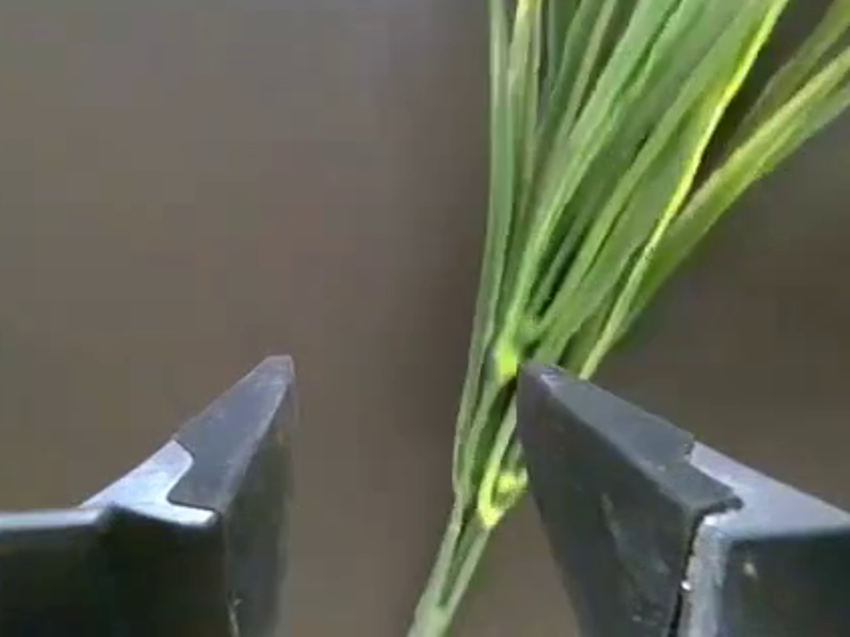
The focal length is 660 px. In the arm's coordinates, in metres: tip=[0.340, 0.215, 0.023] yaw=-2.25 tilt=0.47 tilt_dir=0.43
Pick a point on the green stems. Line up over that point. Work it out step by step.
Green stems: pixel (501, 376)
Where the gripper would land: (470, 353)
Offset right in the image ≈ 0.011 m
Offset up in the image ≈ 0.001 m
Image right, in the arm's axes = (cos(yaw), sin(yaw)) = (cos(-2.25), sin(-2.25)) = (-0.628, -0.778)
Image up, in the arm's axes = (-sin(yaw), cos(yaw)) = (0.778, -0.628)
Move = offset right × image right + offset up × image up = 0.011 × (-0.628, -0.778) + 0.001 × (0.778, -0.628) = (-0.006, -0.009) m
New position = tip + move = (0.340, 0.215) + (-0.006, -0.009) = (0.334, 0.206) m
Distance to move = √((-0.006)² + (-0.009)²) = 0.011 m
Lined up before moving (within 0.02 m)? 0.011 < 0.02, so yes
